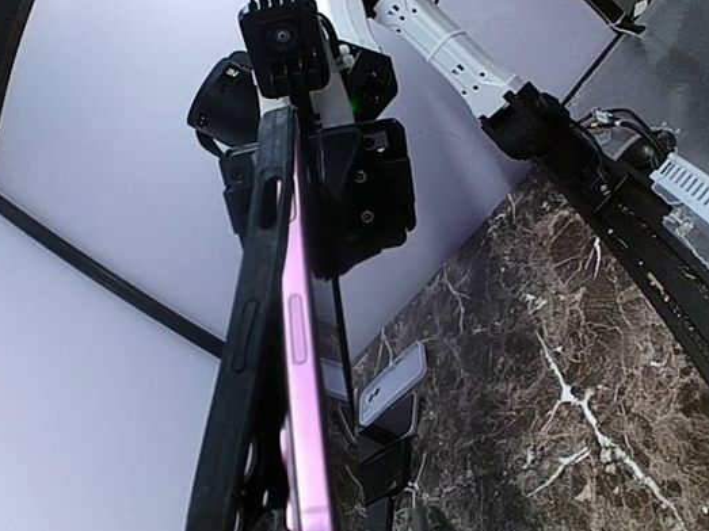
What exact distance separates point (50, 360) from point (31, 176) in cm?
42.6

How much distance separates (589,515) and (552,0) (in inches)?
28.69

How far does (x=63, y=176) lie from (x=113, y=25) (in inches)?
13.81

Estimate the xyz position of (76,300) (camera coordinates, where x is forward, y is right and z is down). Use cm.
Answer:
(87.7, -59.7, 7.0)

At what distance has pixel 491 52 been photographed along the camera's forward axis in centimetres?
69.3

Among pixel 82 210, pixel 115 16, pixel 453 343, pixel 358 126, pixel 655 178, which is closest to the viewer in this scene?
pixel 358 126

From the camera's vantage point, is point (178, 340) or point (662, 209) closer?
point (662, 209)

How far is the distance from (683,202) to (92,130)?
96.1 cm

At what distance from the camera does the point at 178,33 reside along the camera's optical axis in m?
0.698

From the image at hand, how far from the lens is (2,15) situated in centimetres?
200.2

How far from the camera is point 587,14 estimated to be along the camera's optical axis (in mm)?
636

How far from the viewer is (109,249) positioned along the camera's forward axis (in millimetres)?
938

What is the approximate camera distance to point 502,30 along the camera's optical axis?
2.205 feet

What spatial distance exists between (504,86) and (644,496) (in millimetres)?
426

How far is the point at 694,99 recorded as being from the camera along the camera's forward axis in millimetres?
410

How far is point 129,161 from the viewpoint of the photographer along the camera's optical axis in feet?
2.720

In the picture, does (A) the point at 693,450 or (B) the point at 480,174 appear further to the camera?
(B) the point at 480,174

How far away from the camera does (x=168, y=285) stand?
97.1 cm

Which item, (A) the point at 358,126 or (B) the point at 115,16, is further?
(B) the point at 115,16

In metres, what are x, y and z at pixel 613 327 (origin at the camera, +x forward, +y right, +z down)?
(0.382, 0.239, 0.055)

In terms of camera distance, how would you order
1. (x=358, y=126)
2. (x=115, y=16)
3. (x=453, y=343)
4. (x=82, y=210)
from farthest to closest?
(x=82, y=210) > (x=115, y=16) > (x=453, y=343) > (x=358, y=126)

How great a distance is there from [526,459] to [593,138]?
0.394m

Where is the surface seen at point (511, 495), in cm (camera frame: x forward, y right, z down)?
(37.0, 14.4, 20.7)
